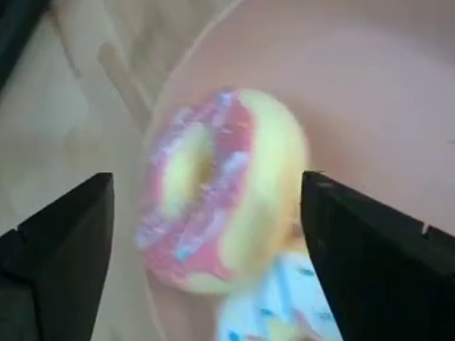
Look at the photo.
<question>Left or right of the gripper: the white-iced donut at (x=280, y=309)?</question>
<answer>Right, no doubt.</answer>
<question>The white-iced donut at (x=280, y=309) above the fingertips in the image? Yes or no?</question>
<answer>No.</answer>
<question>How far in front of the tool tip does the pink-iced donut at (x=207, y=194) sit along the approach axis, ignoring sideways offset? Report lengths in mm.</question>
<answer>Close to 35mm.</answer>
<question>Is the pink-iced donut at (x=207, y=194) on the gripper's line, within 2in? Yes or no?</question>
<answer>yes</answer>
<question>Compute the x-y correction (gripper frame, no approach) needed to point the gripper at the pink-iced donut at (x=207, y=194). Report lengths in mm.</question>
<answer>It's 3mm to the right and 23mm down.</answer>
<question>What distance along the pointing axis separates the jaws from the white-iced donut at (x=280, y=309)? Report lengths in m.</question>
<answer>0.017m along the approach axis.</answer>
